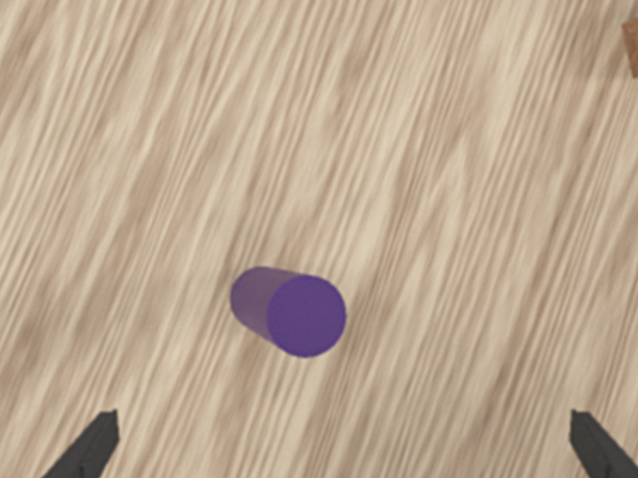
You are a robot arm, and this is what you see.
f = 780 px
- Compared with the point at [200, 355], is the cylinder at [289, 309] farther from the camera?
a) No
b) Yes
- a) No
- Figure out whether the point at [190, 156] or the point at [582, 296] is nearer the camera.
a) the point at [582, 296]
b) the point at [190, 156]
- b) the point at [190, 156]
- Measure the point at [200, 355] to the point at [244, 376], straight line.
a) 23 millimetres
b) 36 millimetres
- a) 23 millimetres
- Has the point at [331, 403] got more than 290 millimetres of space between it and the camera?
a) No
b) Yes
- b) Yes
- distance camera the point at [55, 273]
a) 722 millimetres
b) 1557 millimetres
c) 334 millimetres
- c) 334 millimetres
